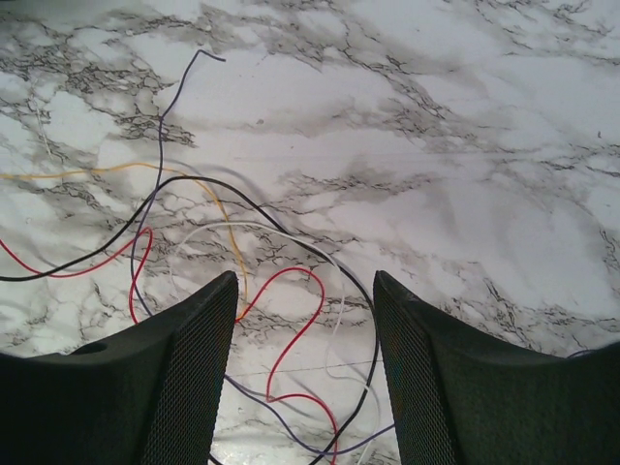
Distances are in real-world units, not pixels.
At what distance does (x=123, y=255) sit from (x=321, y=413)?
7.69 inches

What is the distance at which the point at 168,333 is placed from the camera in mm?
85

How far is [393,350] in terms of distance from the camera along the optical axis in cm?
11.5

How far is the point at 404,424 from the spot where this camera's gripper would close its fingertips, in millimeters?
65

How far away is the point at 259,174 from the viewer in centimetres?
30.4

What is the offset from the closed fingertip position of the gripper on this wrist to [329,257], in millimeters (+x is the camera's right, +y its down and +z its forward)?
(19, -1, 143)

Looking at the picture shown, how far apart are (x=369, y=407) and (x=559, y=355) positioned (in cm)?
15.9

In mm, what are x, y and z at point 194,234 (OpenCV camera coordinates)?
(-93, 0, 299)

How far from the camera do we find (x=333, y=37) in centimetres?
31.7

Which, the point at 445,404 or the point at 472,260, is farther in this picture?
the point at 472,260

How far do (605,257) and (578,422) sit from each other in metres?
0.331

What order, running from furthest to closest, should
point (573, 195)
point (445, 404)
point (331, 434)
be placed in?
1. point (573, 195)
2. point (331, 434)
3. point (445, 404)

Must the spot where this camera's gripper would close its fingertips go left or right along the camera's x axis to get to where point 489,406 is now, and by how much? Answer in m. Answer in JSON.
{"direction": "right", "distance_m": 0.031}

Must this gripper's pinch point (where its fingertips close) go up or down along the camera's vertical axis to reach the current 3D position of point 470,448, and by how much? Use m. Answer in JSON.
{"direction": "down", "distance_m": 0.020}

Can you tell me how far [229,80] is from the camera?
31.2 cm

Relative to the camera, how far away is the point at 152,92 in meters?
0.310

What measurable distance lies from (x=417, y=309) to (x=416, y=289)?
0.659 feet

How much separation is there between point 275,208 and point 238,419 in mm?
163

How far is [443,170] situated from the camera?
306mm

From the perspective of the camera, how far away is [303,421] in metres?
0.285

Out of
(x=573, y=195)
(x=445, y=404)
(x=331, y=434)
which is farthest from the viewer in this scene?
(x=573, y=195)

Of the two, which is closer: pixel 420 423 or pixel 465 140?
pixel 420 423

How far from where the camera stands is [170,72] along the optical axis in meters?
0.312

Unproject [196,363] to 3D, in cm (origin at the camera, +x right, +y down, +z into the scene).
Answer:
(-2.9, 3.2, 9.5)

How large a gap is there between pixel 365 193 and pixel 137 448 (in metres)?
0.257

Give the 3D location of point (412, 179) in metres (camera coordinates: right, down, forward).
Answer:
(0.081, -0.044, 0.305)

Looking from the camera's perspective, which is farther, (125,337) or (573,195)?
(573,195)
